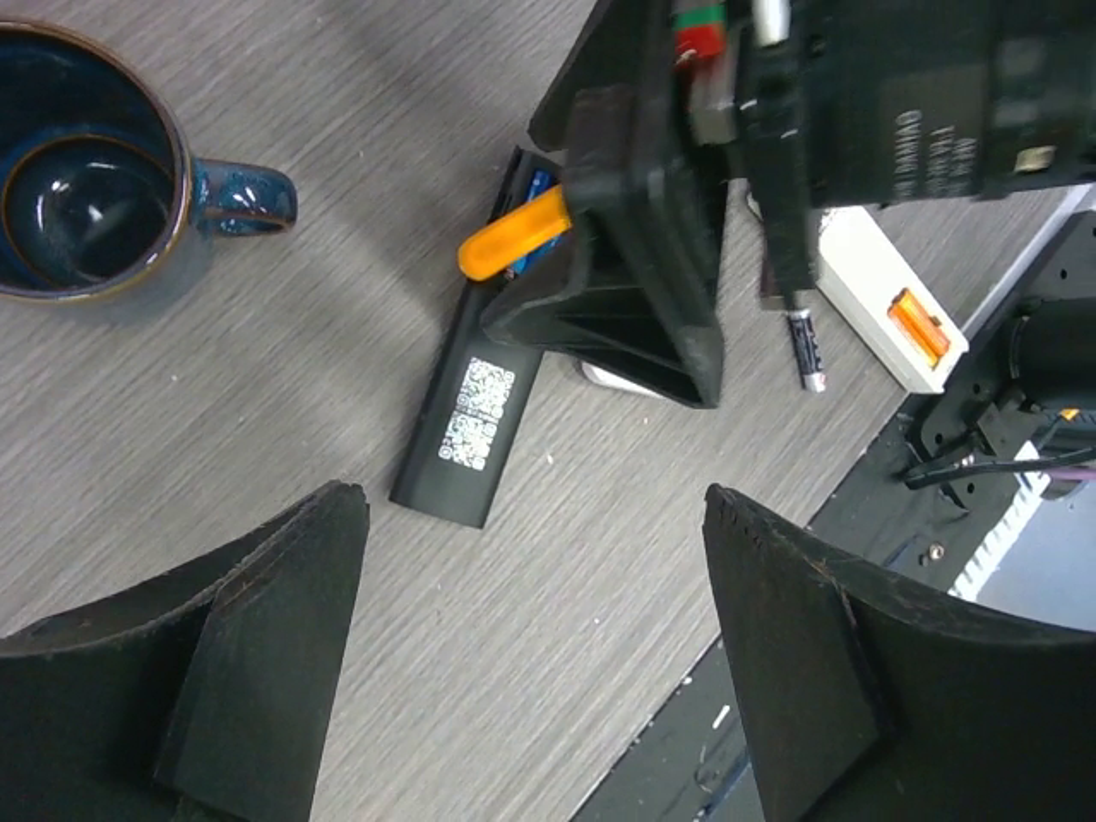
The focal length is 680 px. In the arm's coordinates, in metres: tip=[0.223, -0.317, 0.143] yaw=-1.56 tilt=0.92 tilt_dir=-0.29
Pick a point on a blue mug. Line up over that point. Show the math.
Blue mug: pixel (86, 163)
Where the gripper would land: (427, 459)
Offset right in the picture: about -0.108 m
Offset up in the picture: about 0.096 m
Picture right, in the arm's axes = (cos(yaw), sin(yaw)) = (cos(-1.56), sin(-1.56)) = (0.011, -1.000)
Picture up, in the arm's axes = (-sin(yaw), cos(yaw)) = (1.000, 0.011)
Move = offset right * picture right + offset up * picture up = -0.108 * (0.011, -1.000) + 0.096 * (1.000, 0.011) = (0.095, 0.109) m
Target = tip + move = (0.223, -0.317) + (0.095, 0.109) = (0.318, -0.208) m
Distance to move = sqrt(0.095^2 + 0.109^2) = 0.145 m
Lined up before moving (within 0.02 m)? 0.145 >= 0.02, so no
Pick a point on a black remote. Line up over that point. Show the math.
Black remote: pixel (466, 420)
Where the gripper would land: (427, 459)
Offset right in the picture: about 0.015 m
Offset up in the picture: about 0.015 m
Picture right, in the arm's axes = (cos(yaw), sin(yaw)) = (cos(-1.56), sin(-1.56)) = (0.011, -1.000)
Picture up, in the arm's axes = (-sin(yaw), cos(yaw)) = (1.000, 0.011)
Move = offset right * picture right + offset up * picture up = 0.015 * (0.011, -1.000) + 0.015 * (1.000, 0.011) = (0.015, -0.015) m
Target = tip + move = (0.223, -0.317) + (0.015, -0.015) = (0.238, -0.332) m
Distance to move = sqrt(0.015^2 + (-0.015)^2) = 0.021 m
Lined up before moving (within 0.02 m)? 0.021 >= 0.02, so no
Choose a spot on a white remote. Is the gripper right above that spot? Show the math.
White remote: pixel (891, 309)
Where the gripper would land: (427, 459)
Offset right in the picture: about 0.234 m
Offset up in the picture: about 0.069 m
Picture right, in the arm's axes = (cos(yaw), sin(yaw)) = (cos(-1.56), sin(-1.56)) = (0.011, -1.000)
Picture up, in the arm's axes = (-sin(yaw), cos(yaw)) = (1.000, 0.011)
Move = offset right * picture right + offset up * picture up = 0.234 * (0.011, -1.000) + 0.069 * (1.000, 0.011) = (0.072, -0.233) m
Target = tip + move = (0.223, -0.317) + (0.072, -0.233) = (0.295, -0.550) m
Distance to move = sqrt(0.072^2 + (-0.233)^2) = 0.244 m
Lined up (within 0.02 m)? 0.244 >= 0.02, so no
